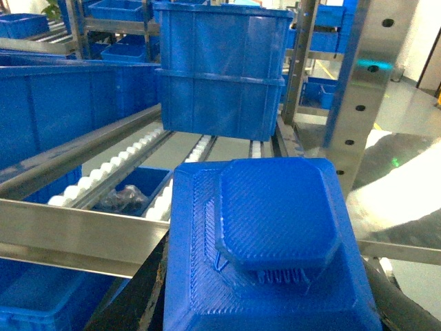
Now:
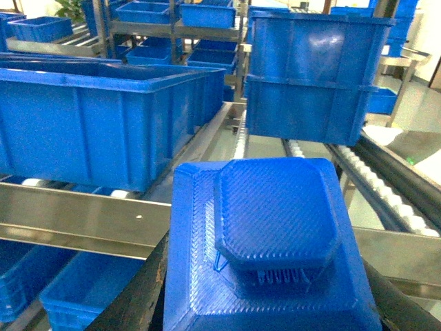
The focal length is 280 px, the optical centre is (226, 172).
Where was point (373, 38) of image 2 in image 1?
[274, 30]
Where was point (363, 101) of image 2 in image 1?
[270, 95]
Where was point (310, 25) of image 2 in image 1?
[210, 18]
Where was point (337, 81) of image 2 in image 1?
[243, 75]
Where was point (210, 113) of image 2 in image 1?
[133, 108]
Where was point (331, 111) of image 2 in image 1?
[240, 105]
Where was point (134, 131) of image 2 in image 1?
out of view
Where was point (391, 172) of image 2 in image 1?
hidden
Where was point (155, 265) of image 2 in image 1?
on the gripper
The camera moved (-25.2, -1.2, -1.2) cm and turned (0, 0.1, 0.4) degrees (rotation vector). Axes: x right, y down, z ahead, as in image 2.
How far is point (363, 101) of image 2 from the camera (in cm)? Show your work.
Same point in image 1: (270, 95)
Lens distortion: small
Corrected for the turn = (270, 95) rotated by (0, -0.1, -0.4) degrees = (269, 95)
Shift in x = 269 - 363 = -94 px
Pixels from centre = 269 - 226 = 43 px
Depth = (focal length * move right - pixels from centre * move ahead) / shift = (280 * (-25.2) - 43 * (-1.2)) / (-94) = (-7056 - (-51.6)) / (-94) = -7004.4 / (-94) = 74.5 cm
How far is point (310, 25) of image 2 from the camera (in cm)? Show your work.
Same point in image 1: (210, 18)
Lens distortion: small
Corrected for the turn = (210, 18) rotated by (0, -0.1, -0.4) degrees = (208, 18)
Shift in x = 208 - 310 = -102 px
Pixels from centre = 208 - 226 = -18 px
Depth = (focal length * move right - pixels from centre * move ahead) / shift = (280 * (-25.2) - (-18) * (-1.2)) / (-102) = (-7056 - 21.6) / (-102) = -7077.6 / (-102) = 69.4 cm
